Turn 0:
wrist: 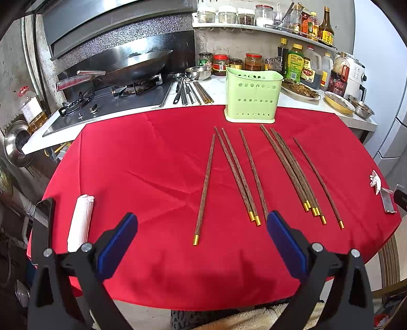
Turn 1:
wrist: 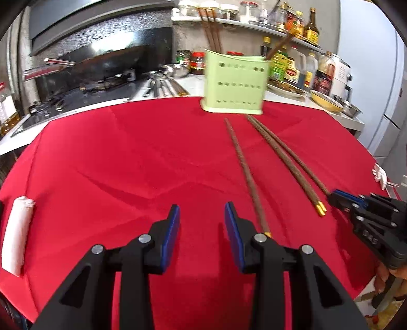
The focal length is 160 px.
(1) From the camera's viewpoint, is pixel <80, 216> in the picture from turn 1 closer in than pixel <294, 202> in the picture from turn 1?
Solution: Yes.
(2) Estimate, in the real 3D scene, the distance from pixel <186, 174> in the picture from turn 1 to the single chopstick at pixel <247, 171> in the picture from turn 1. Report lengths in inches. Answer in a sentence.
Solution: It comes to 3.1 in.
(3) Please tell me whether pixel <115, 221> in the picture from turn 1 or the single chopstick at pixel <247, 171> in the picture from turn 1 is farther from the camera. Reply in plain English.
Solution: Probably the single chopstick at pixel <247, 171> in the picture from turn 1.
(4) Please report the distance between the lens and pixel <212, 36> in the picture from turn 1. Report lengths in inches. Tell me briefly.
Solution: Close to 8.5 in.
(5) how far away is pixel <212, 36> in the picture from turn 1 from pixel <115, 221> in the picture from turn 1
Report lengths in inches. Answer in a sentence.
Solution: I get 12.4 in.
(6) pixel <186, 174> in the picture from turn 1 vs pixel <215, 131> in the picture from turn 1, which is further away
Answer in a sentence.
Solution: Pixel <215, 131> in the picture from turn 1 sits farther back.
